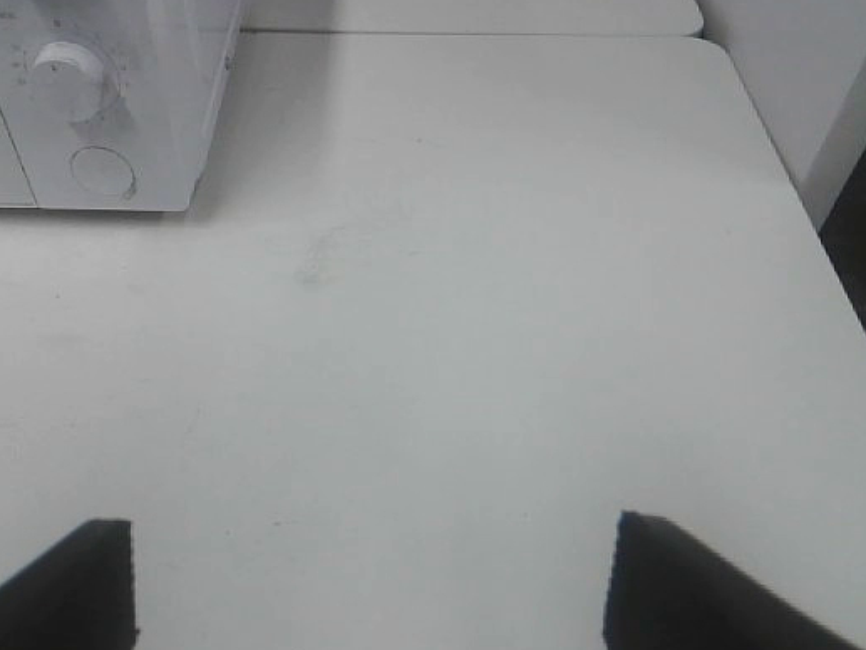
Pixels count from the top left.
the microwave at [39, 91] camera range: 17.1 inches
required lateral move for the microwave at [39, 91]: left
